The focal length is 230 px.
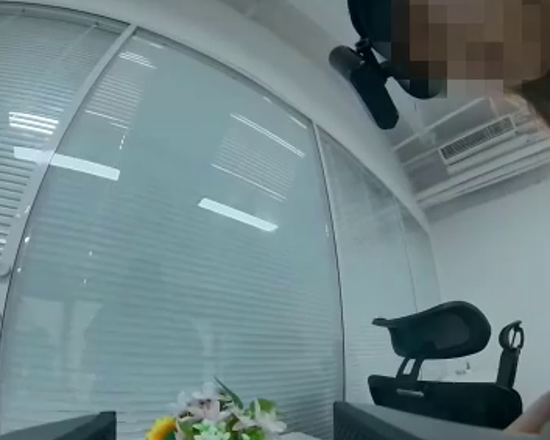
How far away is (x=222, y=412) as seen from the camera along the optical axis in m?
0.252

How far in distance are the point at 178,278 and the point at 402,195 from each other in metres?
2.412

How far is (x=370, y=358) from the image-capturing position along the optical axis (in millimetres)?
952

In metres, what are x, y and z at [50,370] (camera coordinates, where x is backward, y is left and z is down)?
(-0.248, 0.413, 0.257)

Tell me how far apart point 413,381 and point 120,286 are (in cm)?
74.6

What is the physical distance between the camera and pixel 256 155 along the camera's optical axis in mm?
981

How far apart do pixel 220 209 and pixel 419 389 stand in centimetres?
74.1

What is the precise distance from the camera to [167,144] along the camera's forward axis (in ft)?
2.308

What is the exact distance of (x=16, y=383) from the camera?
0.189 m

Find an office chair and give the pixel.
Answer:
(440,354)

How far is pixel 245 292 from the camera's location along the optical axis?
2.147 ft

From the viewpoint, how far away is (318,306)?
85.0 centimetres

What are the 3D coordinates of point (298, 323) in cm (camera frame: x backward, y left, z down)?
(-74.4, -8.9, 34.0)

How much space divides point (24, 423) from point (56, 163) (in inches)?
23.13

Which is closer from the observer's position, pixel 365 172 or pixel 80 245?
pixel 80 245

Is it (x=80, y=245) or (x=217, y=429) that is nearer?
(x=217, y=429)

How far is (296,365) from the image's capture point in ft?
2.185

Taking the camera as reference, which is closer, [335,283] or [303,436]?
[303,436]
